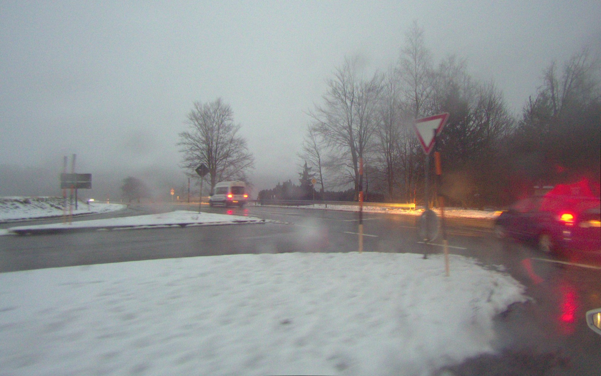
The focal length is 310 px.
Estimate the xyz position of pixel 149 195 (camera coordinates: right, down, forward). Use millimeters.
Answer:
(-29847, 1059, 60011)

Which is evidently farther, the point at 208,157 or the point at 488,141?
the point at 208,157

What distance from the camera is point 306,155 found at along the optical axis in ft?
116

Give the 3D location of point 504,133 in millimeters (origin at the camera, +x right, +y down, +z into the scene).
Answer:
(17157, -4663, 26221)

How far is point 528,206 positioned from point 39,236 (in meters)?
13.8

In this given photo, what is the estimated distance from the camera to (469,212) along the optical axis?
2109 cm

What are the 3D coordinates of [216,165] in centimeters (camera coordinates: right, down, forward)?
(-1399, -385, 4971)

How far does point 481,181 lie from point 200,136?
118 ft

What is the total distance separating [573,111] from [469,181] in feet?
42.4

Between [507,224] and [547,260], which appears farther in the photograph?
[507,224]

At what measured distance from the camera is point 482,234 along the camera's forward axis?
34.7 ft

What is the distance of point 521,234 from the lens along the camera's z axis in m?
8.70

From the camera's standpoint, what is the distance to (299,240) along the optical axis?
28.9 feet

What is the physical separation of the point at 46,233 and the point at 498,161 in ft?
103

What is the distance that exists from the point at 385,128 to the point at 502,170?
89.6ft

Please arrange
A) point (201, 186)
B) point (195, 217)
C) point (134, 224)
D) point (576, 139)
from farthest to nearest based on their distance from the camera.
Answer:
1. point (576, 139)
2. point (201, 186)
3. point (195, 217)
4. point (134, 224)

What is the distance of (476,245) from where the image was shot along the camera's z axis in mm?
8644

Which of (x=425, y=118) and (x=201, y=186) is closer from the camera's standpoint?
(x=425, y=118)

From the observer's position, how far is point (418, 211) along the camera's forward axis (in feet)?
71.3

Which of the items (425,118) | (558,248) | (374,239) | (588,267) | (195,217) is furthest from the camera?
(195,217)

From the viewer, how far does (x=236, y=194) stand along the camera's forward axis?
31.2m

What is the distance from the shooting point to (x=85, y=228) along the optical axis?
10135mm

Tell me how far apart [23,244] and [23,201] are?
20.2 m
